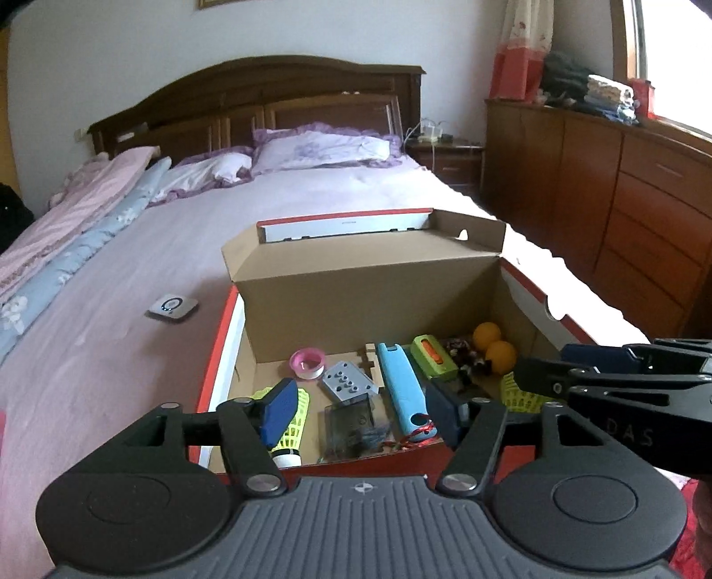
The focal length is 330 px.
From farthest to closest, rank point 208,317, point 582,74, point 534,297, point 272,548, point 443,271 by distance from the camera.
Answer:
point 582,74 → point 208,317 → point 443,271 → point 534,297 → point 272,548

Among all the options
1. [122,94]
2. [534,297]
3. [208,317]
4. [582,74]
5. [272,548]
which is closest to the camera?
[272,548]

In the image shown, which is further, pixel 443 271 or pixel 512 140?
pixel 512 140

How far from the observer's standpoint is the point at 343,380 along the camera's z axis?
1.229 ft

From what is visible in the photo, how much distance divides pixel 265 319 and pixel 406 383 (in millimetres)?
179

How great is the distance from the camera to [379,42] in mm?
1536

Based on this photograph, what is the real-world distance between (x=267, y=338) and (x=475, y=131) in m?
2.120

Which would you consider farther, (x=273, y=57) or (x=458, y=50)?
(x=458, y=50)

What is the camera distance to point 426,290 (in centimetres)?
40.3

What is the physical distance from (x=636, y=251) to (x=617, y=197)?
240 millimetres

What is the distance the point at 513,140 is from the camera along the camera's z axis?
165.4cm

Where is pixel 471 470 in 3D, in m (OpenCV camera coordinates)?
(0.023, 0.035, 0.063)

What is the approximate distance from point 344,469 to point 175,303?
50.0cm

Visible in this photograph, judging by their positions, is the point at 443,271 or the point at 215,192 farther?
the point at 215,192

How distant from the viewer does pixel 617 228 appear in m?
1.067

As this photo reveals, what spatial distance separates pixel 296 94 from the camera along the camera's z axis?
1603 millimetres

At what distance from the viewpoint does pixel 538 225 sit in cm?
159.7

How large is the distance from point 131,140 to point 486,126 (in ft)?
7.471

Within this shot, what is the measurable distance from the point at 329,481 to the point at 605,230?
5.063ft

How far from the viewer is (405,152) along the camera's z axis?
5.623 feet

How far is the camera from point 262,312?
377 mm

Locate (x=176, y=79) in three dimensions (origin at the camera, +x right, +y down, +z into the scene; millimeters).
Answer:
(-1109, -1347, 1407)

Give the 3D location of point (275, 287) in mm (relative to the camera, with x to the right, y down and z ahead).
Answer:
(-99, -20, 365)
